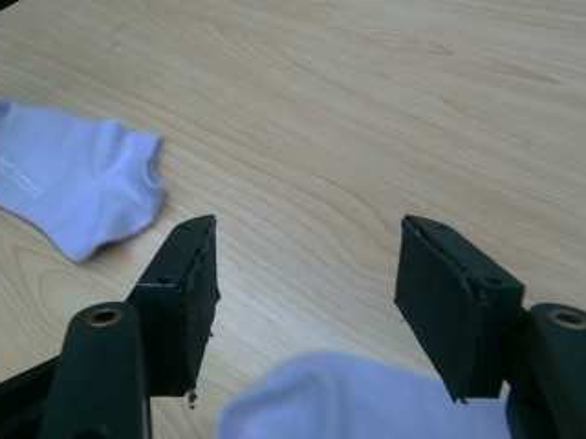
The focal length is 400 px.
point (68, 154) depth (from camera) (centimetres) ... 25.5
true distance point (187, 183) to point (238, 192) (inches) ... 1.3
